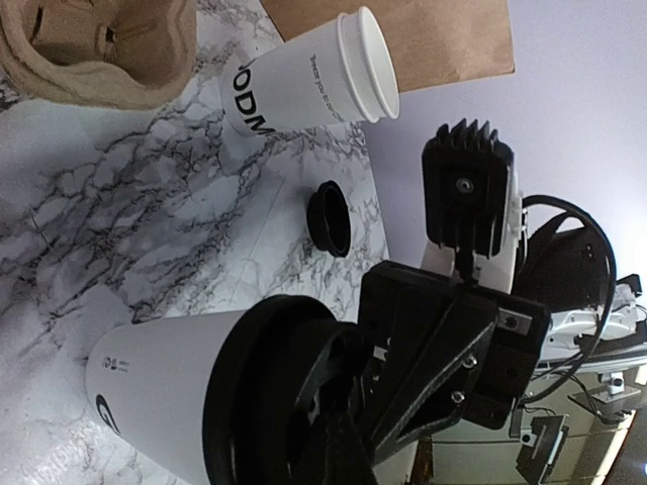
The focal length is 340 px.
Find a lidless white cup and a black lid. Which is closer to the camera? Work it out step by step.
Lidless white cup: at (331, 76), depth ≈ 20.4 cm
Black lid: at (321, 202), depth ≈ 36.5 cm
Compare the depths: 20.4 < 36.5
Answer: lidless white cup
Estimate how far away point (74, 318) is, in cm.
13.0
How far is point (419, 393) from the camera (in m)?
0.11
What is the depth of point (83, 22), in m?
0.12
